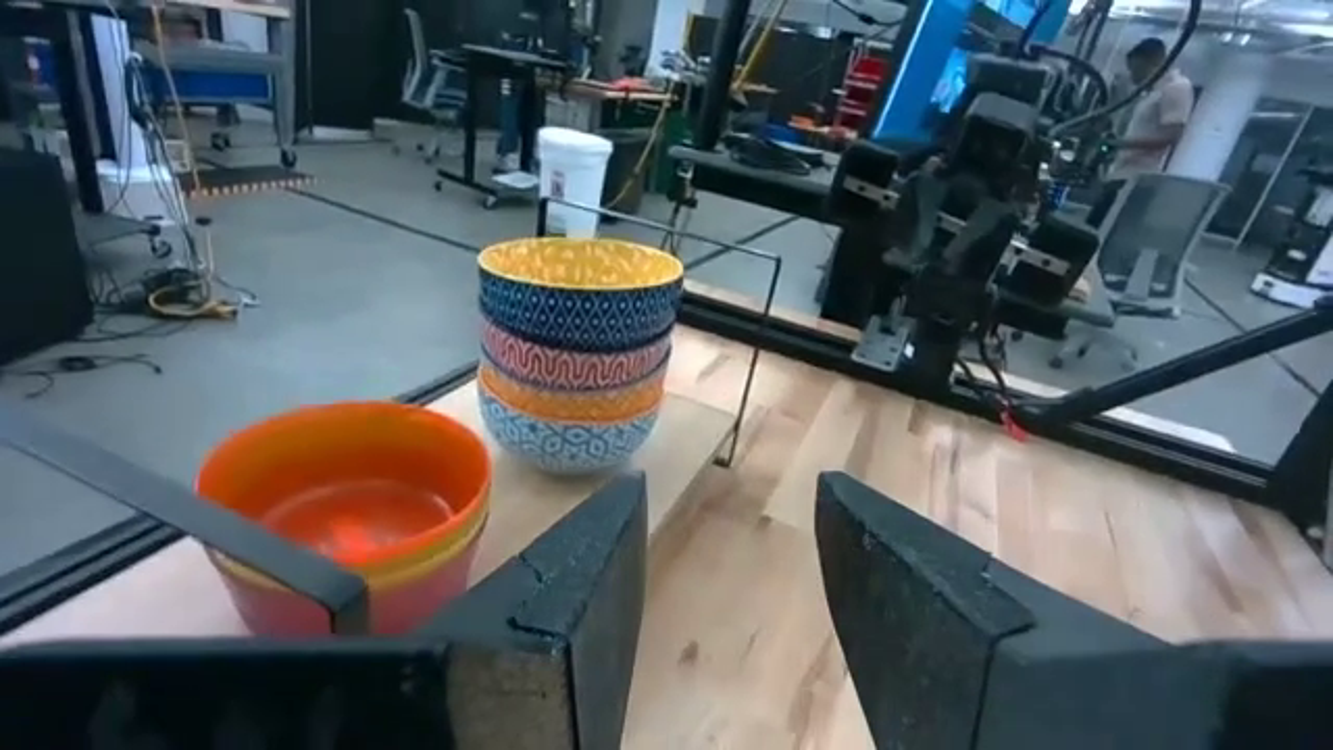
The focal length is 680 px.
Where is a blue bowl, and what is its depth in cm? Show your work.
Location: (563, 446)
Endpoints: (484, 424), (639, 446)
Size in pixels = sqrt((639 - 484)**2 + (446 - 424)**2) = 157 px
Real size ~ 9.5 cm
Depth = focal length * real size / size in pixels = 680 * 9.5 / 157 = 41.1 cm
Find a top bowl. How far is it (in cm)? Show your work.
Location: (580, 294)
Endpoints: (482, 294), (680, 294)
Size in pixels = 680 - 482 = 198 px
Real size ~ 11.1 cm
Depth = focal length * real size / size in pixels = 680 * 11.1 / 198 = 38.1 cm
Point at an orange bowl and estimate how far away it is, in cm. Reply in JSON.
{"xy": [359, 478], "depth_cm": 35.0}
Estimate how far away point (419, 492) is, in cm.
35.4
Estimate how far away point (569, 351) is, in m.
0.367
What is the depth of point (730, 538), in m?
0.487
